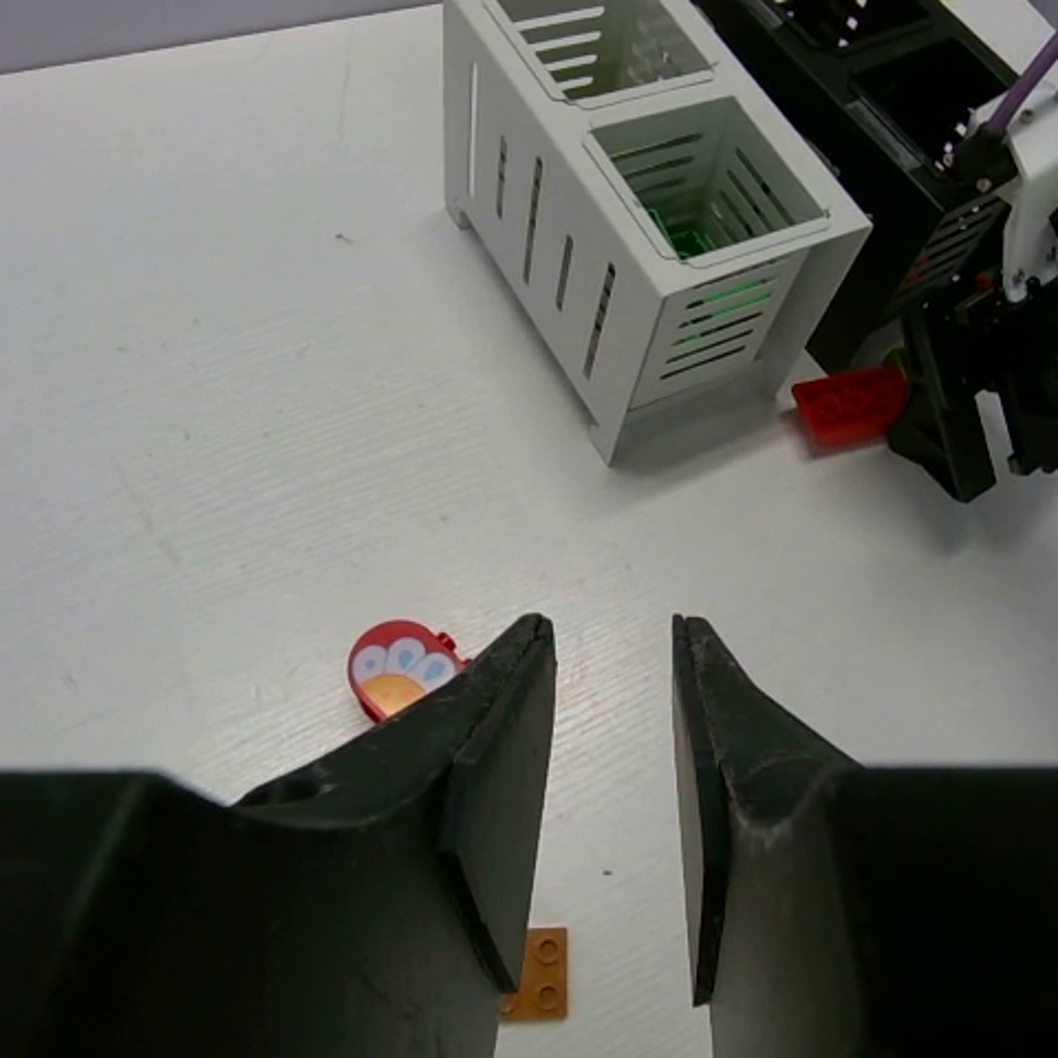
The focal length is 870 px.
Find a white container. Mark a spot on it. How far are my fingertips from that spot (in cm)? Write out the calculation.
Where the fingertips would meet: pixel (611, 634), depth ~ 14.9 cm
White container: pixel (611, 142), depth ~ 36.6 cm
Forward = object depth - fingertip depth = 36.6 - 14.9 = 21.7 cm
Right of the fingertips ~ -0.8 cm
Down from the fingertips ~ -18.4 cm
Straight-line distance = sqrt(forward**2 + right**2 + down**2) = sqrt(21.7**2 + (-0.8)**2 + (-18.4)**2) = 28.5 cm
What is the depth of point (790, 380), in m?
0.483
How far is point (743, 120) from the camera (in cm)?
37.8
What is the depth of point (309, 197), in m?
0.476
